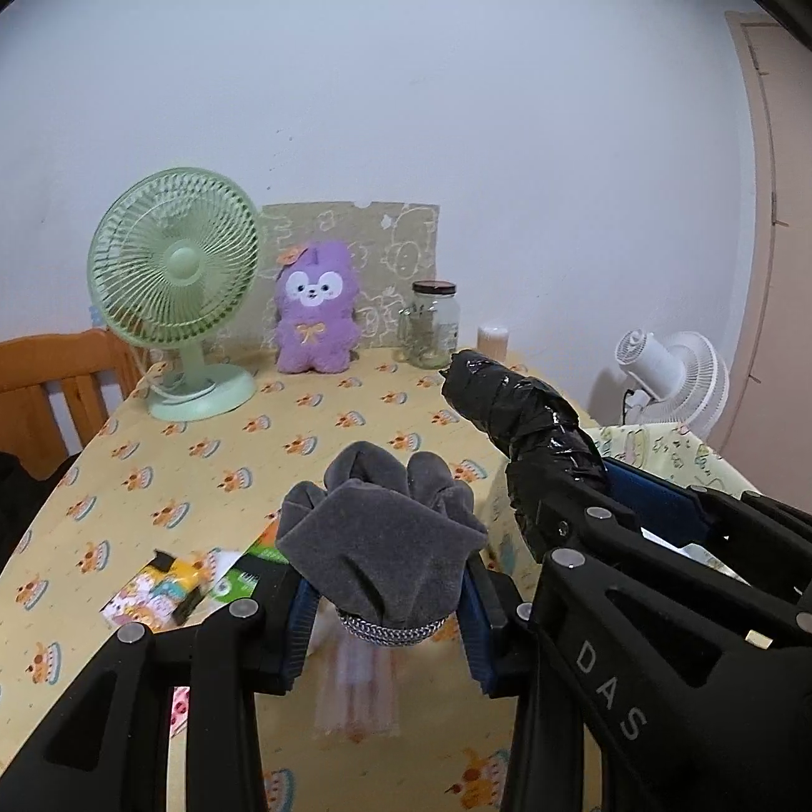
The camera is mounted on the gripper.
To bring the green fan horizontally closer to the purple plush, is moving it rightward in the image the wrong way?
no

Numbering the items starting from the image's left edge, which gets number 1, the green fan or the purple plush?
the green fan

Is it a mistake to think the dark grey bundled cloth seen at (384, 542) is larger in real life than the purple plush?
yes

Sorting objects by depth in ascending order, with depth measured from the camera, which comes last, the purple plush or the green fan?
the purple plush

Which would take more wrapping paper to cover completely, the dark grey bundled cloth seen at (384, 542) or the purple plush?
the purple plush

If a radar at the camera scanned the scene, which of the purple plush or the green fan would give the longer echo delay?
the purple plush

